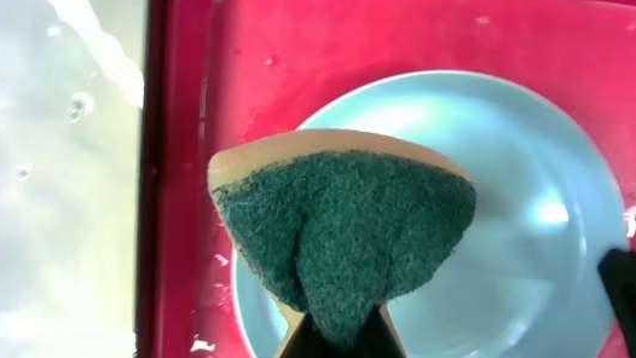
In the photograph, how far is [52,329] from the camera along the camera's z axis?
20.2 cm

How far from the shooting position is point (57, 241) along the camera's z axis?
19.6 cm

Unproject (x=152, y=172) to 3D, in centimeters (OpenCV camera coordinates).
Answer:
(-7.3, -0.3, 18.1)

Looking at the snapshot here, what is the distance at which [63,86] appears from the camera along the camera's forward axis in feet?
0.611

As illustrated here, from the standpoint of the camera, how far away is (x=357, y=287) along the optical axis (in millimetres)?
79

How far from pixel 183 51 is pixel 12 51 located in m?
0.078

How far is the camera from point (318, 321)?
0.262 ft

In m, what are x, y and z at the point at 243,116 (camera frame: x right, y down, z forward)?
(-0.034, -0.029, 0.188)

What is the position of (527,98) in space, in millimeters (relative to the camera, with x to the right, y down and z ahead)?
(96, -37, 172)

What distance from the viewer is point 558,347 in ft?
0.639

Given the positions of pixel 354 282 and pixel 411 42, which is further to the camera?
pixel 411 42

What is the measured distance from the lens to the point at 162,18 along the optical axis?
175 millimetres

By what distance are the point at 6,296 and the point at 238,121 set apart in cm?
14.4

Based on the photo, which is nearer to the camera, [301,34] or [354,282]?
[354,282]

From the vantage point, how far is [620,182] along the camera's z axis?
0.619 feet

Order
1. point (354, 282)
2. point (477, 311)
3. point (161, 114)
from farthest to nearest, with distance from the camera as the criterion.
point (477, 311) > point (161, 114) > point (354, 282)

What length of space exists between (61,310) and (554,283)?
0.251 meters

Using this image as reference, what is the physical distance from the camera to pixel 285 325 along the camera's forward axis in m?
0.201

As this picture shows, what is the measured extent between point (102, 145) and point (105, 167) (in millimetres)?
10

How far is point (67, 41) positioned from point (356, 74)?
130mm

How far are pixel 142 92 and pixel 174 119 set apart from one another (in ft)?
0.074

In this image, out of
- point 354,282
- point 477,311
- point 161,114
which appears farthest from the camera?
point 477,311

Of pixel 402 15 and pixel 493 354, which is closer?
pixel 402 15
